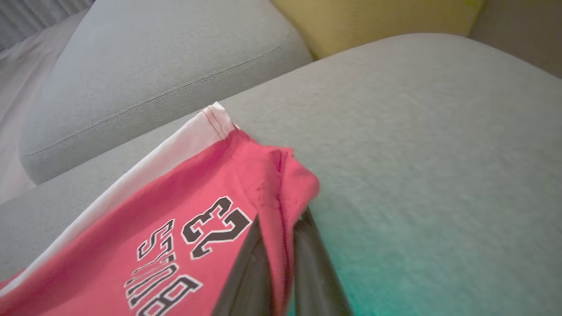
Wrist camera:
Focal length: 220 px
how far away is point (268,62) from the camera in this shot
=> 13.6 in
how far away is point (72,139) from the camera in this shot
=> 13.1 in
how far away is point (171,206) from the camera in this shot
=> 5.7 in
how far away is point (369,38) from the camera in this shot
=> 13.7 in
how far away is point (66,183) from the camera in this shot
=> 7.9 in
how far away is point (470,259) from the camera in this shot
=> 4.2 in
